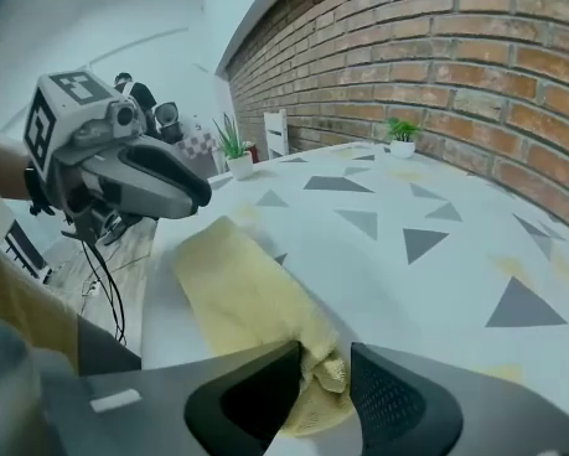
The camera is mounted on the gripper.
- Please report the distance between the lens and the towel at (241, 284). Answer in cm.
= 14.3
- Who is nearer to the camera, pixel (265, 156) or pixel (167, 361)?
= pixel (167, 361)
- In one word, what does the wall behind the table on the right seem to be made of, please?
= Brick
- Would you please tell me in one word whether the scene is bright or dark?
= Bright
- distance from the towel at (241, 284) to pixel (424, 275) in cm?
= 15.7
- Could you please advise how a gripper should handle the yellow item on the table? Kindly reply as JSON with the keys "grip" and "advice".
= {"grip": "gentle pinch on a fold or edge", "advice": "Lift it slowly, as it is soft and can bunch up, and smooth it out when laying it down."}
